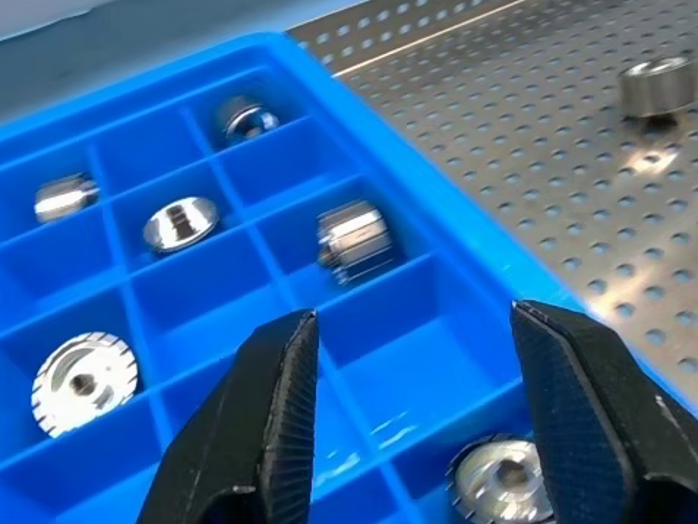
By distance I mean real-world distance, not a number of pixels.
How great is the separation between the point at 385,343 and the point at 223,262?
0.241ft

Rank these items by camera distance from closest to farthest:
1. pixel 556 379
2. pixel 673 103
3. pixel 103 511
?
pixel 556 379, pixel 103 511, pixel 673 103

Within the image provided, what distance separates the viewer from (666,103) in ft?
1.00

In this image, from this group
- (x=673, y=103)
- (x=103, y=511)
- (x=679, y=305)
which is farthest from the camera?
(x=673, y=103)

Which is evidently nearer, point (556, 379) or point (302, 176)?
point (556, 379)

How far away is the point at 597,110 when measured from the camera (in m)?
0.35

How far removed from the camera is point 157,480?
0.07 metres

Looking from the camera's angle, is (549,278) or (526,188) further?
(526,188)

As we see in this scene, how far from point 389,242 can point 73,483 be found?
0.14m

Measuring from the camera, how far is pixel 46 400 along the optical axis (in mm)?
204

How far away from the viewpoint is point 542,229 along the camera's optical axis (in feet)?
0.94

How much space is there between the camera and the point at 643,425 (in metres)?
0.07

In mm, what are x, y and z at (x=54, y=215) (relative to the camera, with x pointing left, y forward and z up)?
(133, 262, 21)

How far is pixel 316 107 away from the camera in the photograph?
275mm

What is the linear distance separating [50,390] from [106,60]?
1.356ft

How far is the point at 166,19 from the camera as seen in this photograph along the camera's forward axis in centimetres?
56.3

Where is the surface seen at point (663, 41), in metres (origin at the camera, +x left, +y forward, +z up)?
(-0.216, 0.382, 0.151)

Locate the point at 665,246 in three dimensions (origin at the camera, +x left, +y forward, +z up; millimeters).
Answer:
(-149, 267, 7)

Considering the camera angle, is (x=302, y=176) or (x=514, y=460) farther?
(x=302, y=176)

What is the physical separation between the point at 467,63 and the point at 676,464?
1.278 ft

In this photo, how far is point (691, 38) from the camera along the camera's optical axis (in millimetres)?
378

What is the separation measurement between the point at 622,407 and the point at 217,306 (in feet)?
0.66

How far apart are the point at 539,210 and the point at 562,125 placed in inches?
3.12
